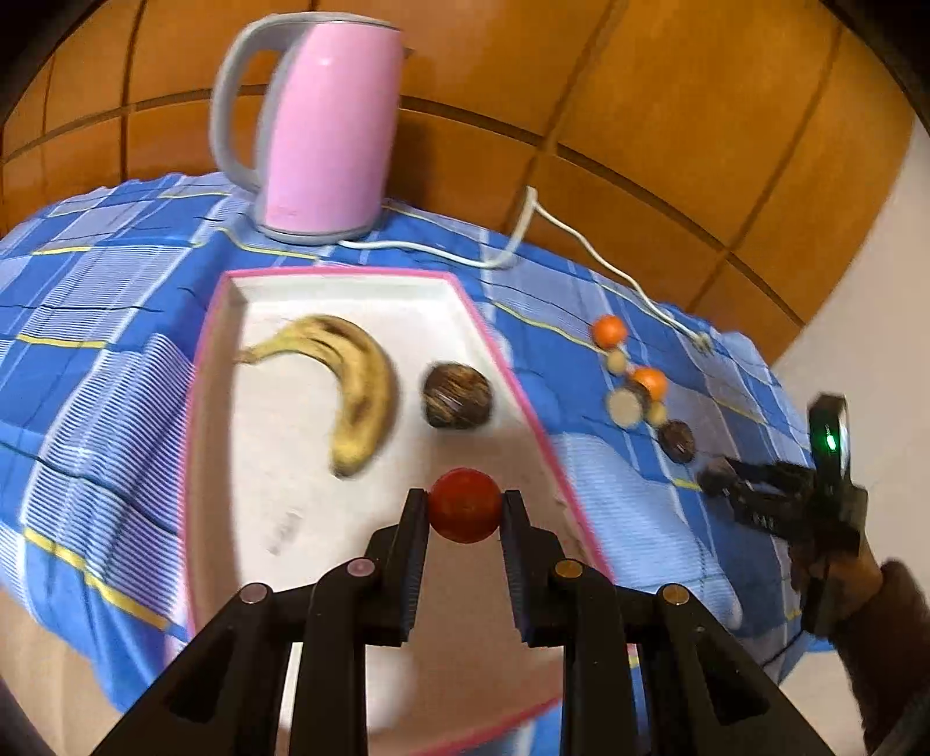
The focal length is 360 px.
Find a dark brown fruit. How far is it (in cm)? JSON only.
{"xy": [457, 392], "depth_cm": 20.8}
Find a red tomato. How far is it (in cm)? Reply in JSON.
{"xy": [463, 505], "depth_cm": 11.0}
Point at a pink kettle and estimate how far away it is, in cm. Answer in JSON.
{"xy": [327, 121], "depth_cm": 22.2}
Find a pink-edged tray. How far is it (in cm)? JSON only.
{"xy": [266, 510], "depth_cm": 15.1}
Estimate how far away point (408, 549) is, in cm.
8.4
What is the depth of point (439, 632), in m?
0.142
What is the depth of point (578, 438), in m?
0.225
